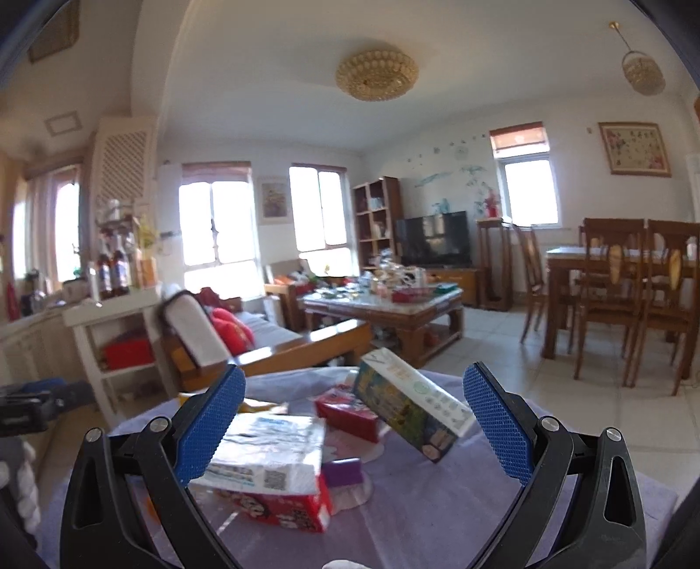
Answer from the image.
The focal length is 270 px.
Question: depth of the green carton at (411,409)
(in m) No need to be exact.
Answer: 0.22 m

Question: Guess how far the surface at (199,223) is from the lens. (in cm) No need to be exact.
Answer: 296 cm

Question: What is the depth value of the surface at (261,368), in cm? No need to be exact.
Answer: 91 cm

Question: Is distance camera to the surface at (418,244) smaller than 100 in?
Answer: No

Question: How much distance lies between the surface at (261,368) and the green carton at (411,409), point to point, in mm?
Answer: 801 mm

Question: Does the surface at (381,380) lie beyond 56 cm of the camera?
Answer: No

